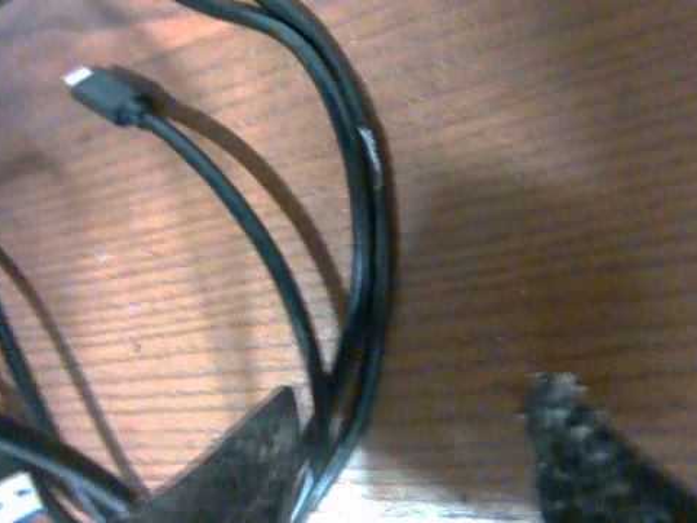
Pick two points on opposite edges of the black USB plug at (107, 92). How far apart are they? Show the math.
True size ≈ 1.1 cm
Endpoints: (96, 112), (117, 77)
Size in the image = √((117 - 96)² + (112 - 77)²) = 41 px
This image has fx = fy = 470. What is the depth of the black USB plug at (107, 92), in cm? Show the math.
Depth = focal length · true size / size in the image = 470 · 1.1 / 41 = 12.6 cm
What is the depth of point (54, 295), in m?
0.139
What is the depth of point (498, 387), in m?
0.099
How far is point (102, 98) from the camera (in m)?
0.124
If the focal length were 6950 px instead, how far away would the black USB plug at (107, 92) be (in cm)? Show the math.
Depth = focal length · true size / size in the image = 6950 · 1.1 / 41 = 186.5 cm
